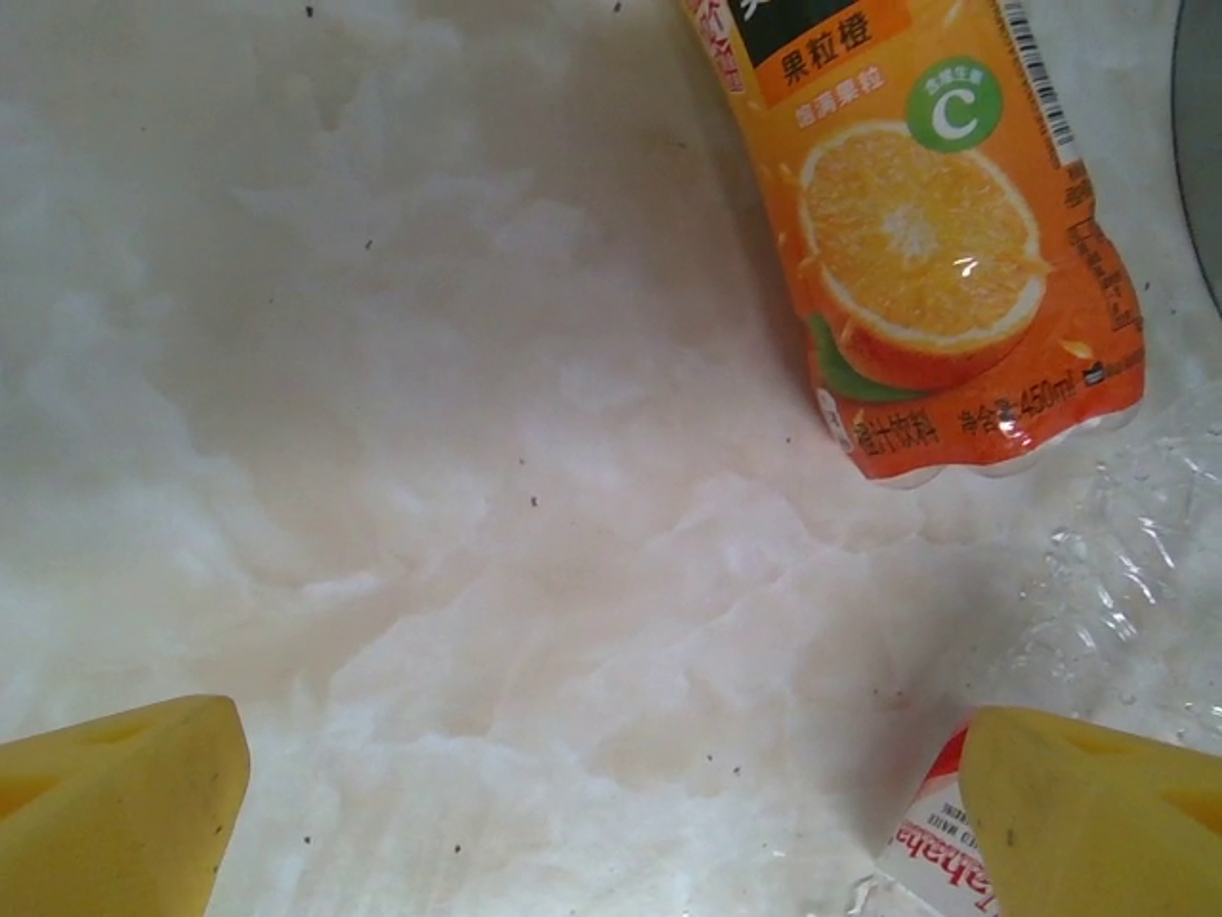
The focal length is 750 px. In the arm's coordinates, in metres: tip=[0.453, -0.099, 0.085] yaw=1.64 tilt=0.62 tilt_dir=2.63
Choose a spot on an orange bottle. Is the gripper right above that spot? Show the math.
Orange bottle: pixel (936, 251)
Where the gripper would land: (485, 643)
Gap right in the image ≈ 0.067 m
Gap up in the image ≈ 0.075 m
Image right, in the arm's axes = (cos(yaw), sin(yaw)) = (cos(1.64), sin(1.64)) = (-0.069, 0.998)
Image up, in the arm's axes = (-sin(yaw), cos(yaw)) = (-0.998, -0.069)
Move = gap right × image right + gap up × image up = 0.067 × (-0.069, 0.998) + 0.075 × (-0.998, -0.069) = (-0.079, 0.062) m
Target = tip + move = (0.453, -0.099) + (-0.079, 0.062) = (0.374, -0.037) m
Distance to move = √((-0.079)² + 0.062²) = 0.100 m
Lined up (within 0.02 m)? 0.100 ≥ 0.02, so no
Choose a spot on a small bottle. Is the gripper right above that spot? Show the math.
Small bottle: pixel (927, 841)
Where the gripper would land: (485, 643)
Gap right in the image ≈ 0.097 m
Gap up in the image ≈ -0.047 m
Image right, in the arm's axes = (cos(yaw), sin(yaw)) = (cos(1.64), sin(1.64)) = (-0.069, 0.998)
Image up, in the arm's axes = (-sin(yaw), cos(yaw)) = (-0.998, -0.069)
Move = gap right × image right + gap up × image up = 0.097 × (-0.069, 0.998) + (-0.047) × (-0.998, -0.069) = (0.040, 0.100) m
Target = tip + move = (0.453, -0.099) + (0.040, 0.100) = (0.493, 0.001) m
Distance to move = √(0.040² + 0.100²) = 0.108 m
Lined up (within 0.02 m)? 0.108 ≥ 0.02, so no
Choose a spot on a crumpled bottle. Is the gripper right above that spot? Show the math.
Crumpled bottle: pixel (1146, 554)
Where the gripper would land: (485, 643)
Gap right in the image ≈ 0.197 m
Gap up in the image ≈ 0.014 m
Image right, in the arm's axes = (cos(yaw), sin(yaw)) = (cos(1.64), sin(1.64)) = (-0.069, 0.998)
Image up, in the arm's axes = (-sin(yaw), cos(yaw)) = (-0.998, -0.069)
Move = gap right × image right + gap up × image up = 0.197 × (-0.069, 0.998) + 0.014 × (-0.998, -0.069) = (-0.028, 0.196) m
Target = tip + move = (0.453, -0.099) + (-0.028, 0.196) = (0.425, 0.097) m
Distance to move = √((-0.028)² + 0.196²) = 0.198 m
Lined up (within 0.02 m)? 0.198 ≥ 0.02, so no
